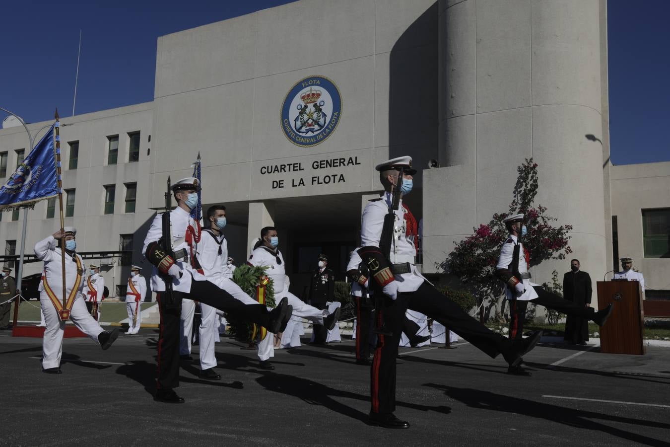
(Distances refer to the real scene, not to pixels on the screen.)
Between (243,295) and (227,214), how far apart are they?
74.6 feet

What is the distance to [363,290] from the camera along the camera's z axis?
7828 millimetres

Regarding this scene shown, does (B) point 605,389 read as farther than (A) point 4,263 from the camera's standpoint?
No

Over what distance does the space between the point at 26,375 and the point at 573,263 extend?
11.6m

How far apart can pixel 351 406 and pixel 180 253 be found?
2309mm

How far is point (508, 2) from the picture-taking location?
19.9 m

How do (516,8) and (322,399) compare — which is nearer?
(322,399)

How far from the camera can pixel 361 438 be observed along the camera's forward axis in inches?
176

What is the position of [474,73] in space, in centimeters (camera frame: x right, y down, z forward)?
(450, -484, 2023)

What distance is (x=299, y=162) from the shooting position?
2517 centimetres

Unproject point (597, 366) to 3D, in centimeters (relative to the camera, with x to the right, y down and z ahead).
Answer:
(402, 219, 964)

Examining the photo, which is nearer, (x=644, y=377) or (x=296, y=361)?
(x=644, y=377)

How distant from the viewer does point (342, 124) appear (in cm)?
2430

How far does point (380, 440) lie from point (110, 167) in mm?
35226

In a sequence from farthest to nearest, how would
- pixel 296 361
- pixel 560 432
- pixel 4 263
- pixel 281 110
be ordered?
pixel 4 263 → pixel 281 110 → pixel 296 361 → pixel 560 432

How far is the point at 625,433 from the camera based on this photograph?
15.4 feet

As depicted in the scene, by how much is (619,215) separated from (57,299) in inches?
775

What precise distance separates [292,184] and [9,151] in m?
25.5

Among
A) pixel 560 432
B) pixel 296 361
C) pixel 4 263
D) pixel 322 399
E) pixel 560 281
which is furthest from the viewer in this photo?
pixel 4 263

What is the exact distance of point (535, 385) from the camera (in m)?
7.28

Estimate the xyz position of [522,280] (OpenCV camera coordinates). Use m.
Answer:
(2.74, 0.83, 9.20)

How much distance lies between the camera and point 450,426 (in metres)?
4.87

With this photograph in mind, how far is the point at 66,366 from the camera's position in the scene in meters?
8.73
